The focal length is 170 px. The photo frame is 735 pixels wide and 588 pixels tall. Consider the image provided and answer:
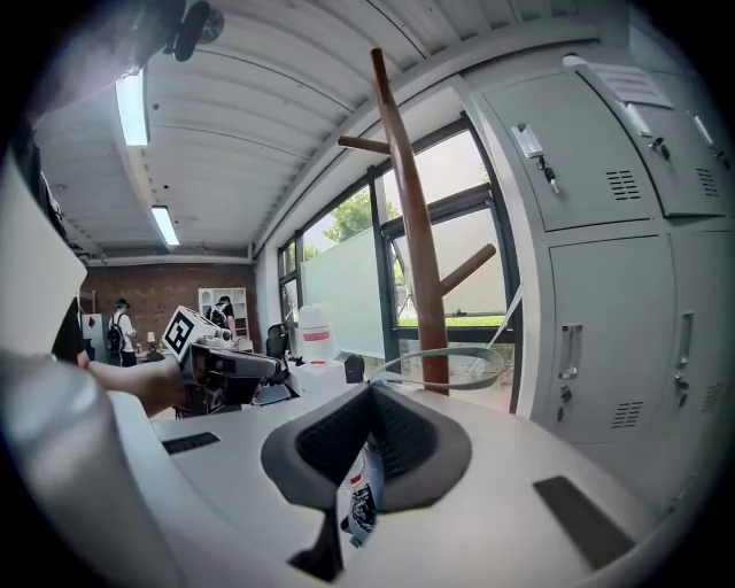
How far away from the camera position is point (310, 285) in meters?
2.569

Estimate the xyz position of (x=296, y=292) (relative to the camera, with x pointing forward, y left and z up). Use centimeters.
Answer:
(276.8, 120.0, 6.3)

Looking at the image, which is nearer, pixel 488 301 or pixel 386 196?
pixel 488 301

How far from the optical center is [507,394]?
36.28 inches

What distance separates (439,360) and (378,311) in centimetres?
145.9

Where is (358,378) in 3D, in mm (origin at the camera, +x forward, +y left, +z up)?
(1707, 104, -858)

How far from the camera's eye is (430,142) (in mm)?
1165

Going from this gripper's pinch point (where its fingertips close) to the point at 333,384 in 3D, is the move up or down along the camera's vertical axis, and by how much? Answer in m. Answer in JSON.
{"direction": "down", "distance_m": 0.672}

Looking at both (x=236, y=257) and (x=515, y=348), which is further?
(x=236, y=257)

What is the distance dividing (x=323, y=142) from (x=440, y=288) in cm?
214.1

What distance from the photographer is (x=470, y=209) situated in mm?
1014

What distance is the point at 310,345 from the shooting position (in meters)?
1.316

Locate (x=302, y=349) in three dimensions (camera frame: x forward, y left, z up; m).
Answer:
(1.367, 0.554, -0.449)

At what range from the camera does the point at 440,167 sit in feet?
3.808

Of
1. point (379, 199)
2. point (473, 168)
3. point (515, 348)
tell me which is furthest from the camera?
point (379, 199)

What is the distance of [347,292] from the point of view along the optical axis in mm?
1957

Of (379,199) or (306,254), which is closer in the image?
(379,199)

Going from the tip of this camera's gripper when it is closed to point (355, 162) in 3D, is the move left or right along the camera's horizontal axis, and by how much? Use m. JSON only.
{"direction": "left", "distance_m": 0.126}

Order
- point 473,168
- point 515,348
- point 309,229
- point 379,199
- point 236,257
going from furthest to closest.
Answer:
point 236,257, point 309,229, point 379,199, point 473,168, point 515,348

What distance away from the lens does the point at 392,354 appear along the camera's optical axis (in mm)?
1469

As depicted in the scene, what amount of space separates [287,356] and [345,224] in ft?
8.585

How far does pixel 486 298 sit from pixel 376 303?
956mm

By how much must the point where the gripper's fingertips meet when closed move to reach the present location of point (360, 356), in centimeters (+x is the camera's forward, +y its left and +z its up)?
(176.0, 9.2, -62.0)

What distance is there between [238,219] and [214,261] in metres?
1.548

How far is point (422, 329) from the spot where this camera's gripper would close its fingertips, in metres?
0.119

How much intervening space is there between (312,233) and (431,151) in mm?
1997

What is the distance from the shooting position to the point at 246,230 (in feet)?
9.970
